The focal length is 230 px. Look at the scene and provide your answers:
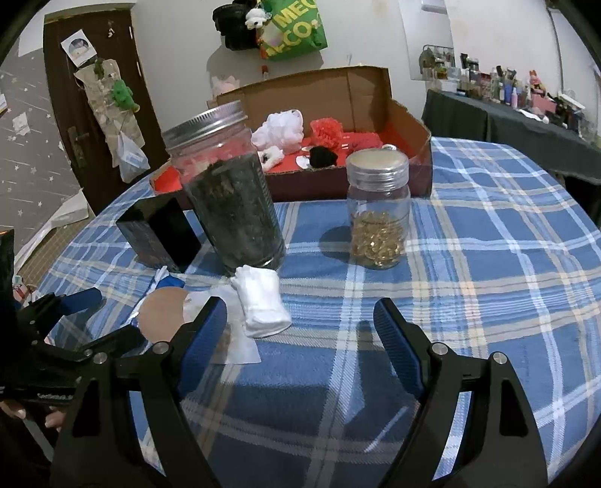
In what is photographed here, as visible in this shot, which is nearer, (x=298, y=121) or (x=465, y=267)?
(x=465, y=267)

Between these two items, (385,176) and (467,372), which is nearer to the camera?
(467,372)

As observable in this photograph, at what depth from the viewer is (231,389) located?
11.1cm

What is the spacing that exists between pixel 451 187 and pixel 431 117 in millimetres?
1102

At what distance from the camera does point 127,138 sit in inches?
40.24

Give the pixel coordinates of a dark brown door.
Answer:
(56, 94)

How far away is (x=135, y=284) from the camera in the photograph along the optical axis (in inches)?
7.75

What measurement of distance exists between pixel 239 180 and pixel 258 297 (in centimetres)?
7.4

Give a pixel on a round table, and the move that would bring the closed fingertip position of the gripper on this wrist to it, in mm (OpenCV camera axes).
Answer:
[488, 233], offset (173, -42, 31)

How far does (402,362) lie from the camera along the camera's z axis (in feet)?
0.247

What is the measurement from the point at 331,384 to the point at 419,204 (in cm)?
18.7

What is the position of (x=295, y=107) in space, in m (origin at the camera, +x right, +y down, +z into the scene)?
(-0.006, -0.263, 0.410)

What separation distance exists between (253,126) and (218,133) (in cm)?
38.7

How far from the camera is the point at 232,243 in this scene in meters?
0.157

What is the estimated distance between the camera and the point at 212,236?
0.518 feet

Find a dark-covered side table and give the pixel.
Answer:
(506, 116)

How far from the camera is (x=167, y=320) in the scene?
0.145 metres

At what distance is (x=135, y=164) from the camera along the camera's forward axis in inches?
42.86

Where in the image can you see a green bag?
(293,29)

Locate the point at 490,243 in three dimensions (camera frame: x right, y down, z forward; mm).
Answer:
(166, 4, 151)

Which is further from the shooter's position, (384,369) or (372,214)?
(372,214)
